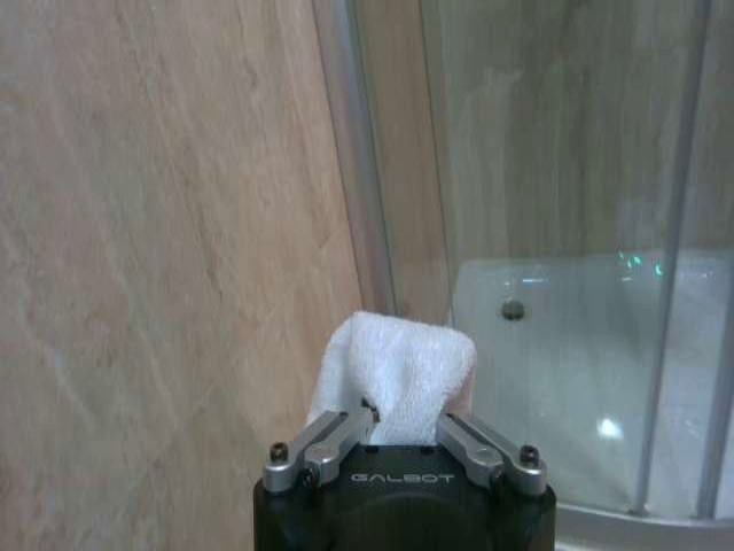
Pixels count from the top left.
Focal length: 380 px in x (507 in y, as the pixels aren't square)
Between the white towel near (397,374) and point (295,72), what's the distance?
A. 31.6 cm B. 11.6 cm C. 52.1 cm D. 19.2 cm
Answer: A
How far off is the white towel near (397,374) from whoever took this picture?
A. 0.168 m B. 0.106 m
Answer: A
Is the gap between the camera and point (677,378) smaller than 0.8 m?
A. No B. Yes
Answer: B
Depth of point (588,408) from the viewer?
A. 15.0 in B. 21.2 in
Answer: B
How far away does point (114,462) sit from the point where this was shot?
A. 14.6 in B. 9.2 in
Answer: B
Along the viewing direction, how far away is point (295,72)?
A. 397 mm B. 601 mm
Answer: A
